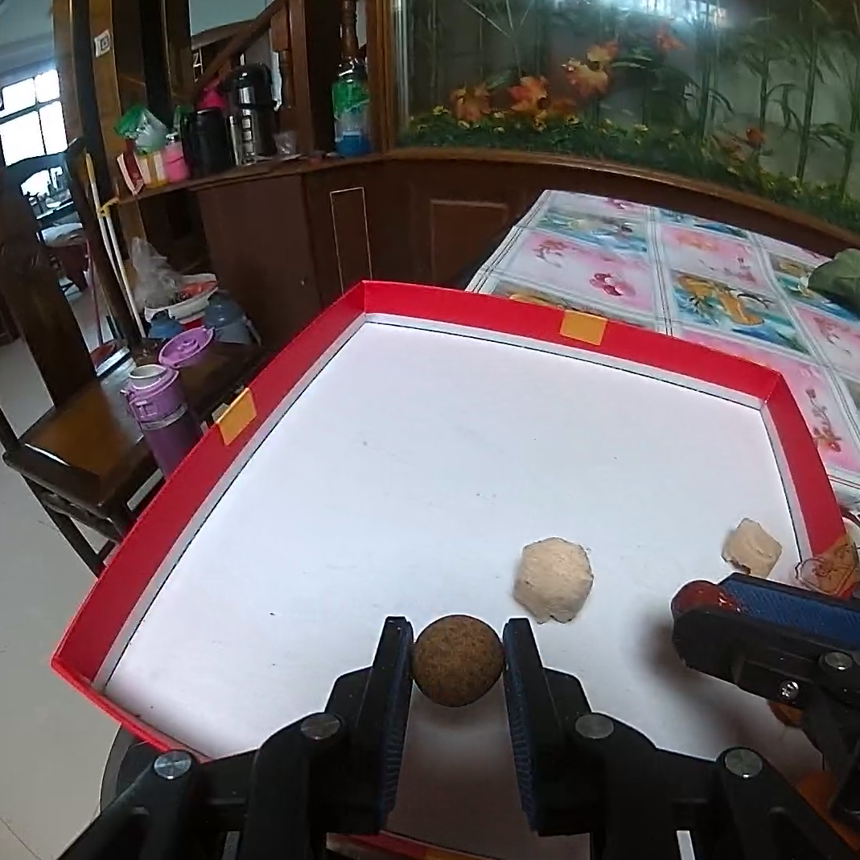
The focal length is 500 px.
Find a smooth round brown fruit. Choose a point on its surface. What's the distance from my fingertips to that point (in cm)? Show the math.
Where the fingertips would meet: at (456, 633), depth ~ 13.1 cm
Smooth round brown fruit: at (460, 650), depth ~ 11.0 cm
Ahead = object depth - fingertip depth = 11.0 - 13.1 = -2.1 cm
Right of the fingertips ~ 0.1 cm
Down from the fingertips ~ -0.1 cm
Straight-line distance = sqrt(ahead**2 + right**2 + down**2) = sqrt((-2.1)**2 + 0.1**2 + (-0.1)**2) = 2.1 cm
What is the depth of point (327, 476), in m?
0.203
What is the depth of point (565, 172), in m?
1.083
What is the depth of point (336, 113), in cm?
106.2
